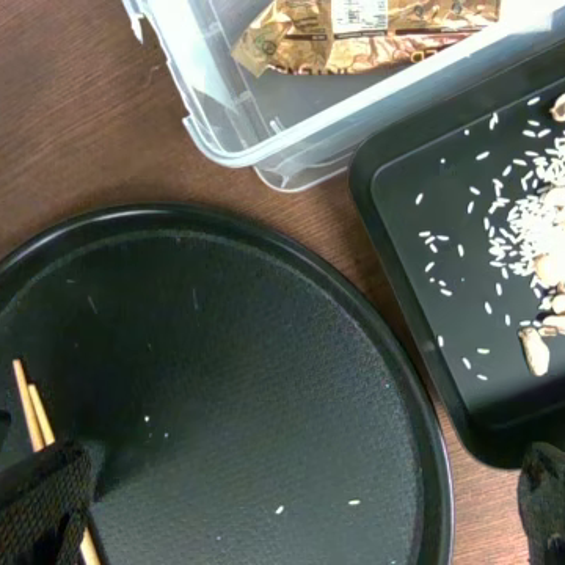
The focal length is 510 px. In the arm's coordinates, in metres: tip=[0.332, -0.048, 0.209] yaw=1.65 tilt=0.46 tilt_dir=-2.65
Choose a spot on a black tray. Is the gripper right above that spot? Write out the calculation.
Black tray: at (220, 369)
Going straight down, the gripper lands at: (372, 336)
Offset right in the image ≈ -0.095 m
Offset up in the image ≈ -0.025 m
Image right, in the arm's axes = (cos(yaw), sin(yaw)) = (cos(1.65), sin(1.65)) = (-0.079, 0.997)
Image up, in the arm's axes = (-sin(yaw), cos(yaw)) = (-0.997, -0.079)
Move = offset right × image right + offset up × image up = -0.095 × (-0.079, 0.997) + (-0.025) × (-0.997, -0.079) = (0.032, -0.093) m
Goal = tip + move = (0.332, -0.048) + (0.032, -0.093) = (0.364, -0.141) m
Length of the move = √(0.032² + (-0.093)²) = 0.098 m
Lined up (within 0.02 m)? 0.098 ≥ 0.02, so no
